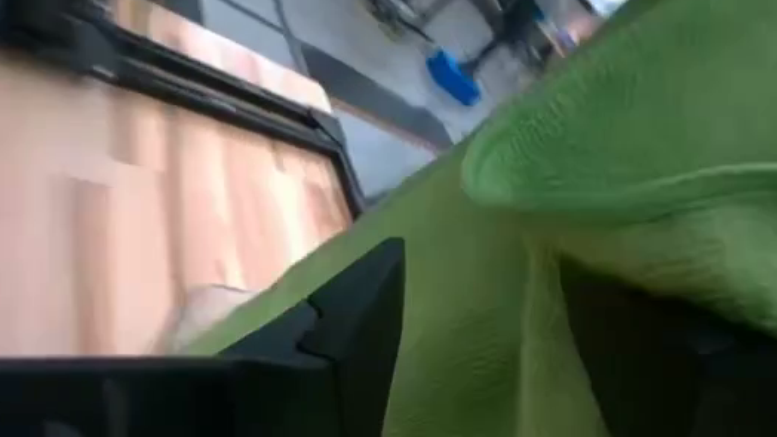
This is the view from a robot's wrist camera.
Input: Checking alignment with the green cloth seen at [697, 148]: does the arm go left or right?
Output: Right.
